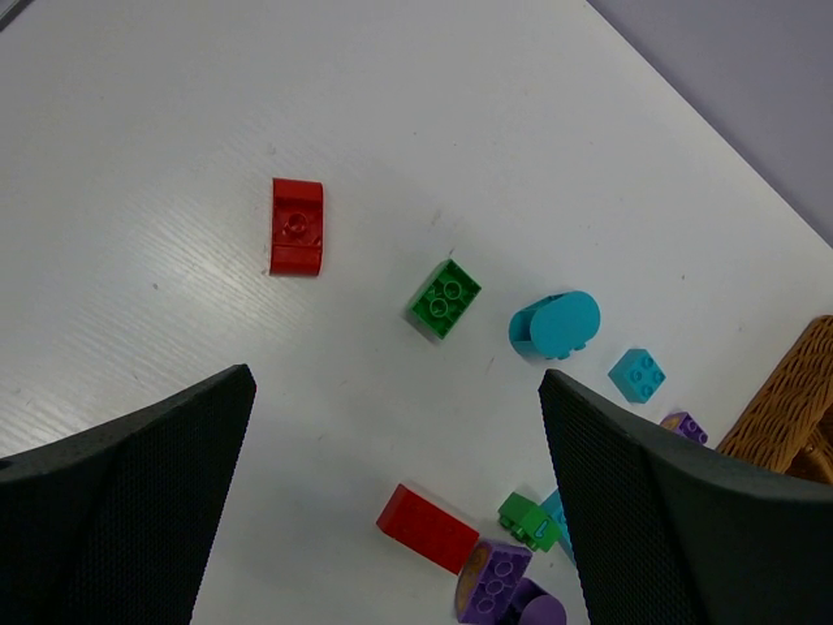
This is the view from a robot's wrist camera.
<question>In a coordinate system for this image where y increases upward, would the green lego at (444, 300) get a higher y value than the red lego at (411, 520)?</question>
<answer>Yes</answer>
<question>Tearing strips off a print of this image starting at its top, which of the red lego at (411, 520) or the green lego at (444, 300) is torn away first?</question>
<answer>The green lego</answer>
